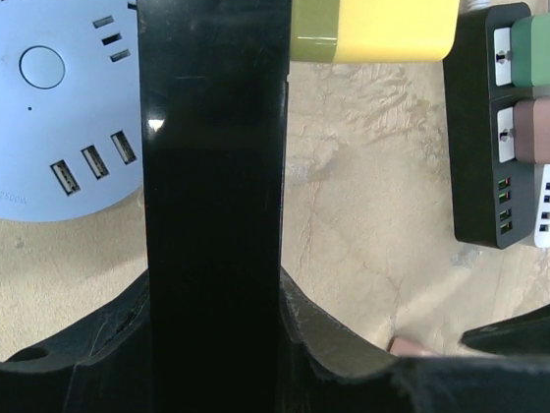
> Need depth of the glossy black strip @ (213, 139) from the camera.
I'd estimate 84 mm.
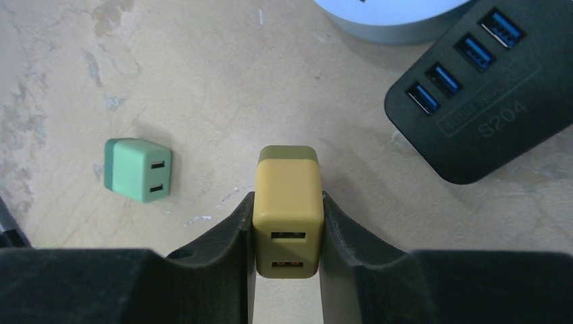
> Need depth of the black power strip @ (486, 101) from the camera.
I'd estimate 99 mm.
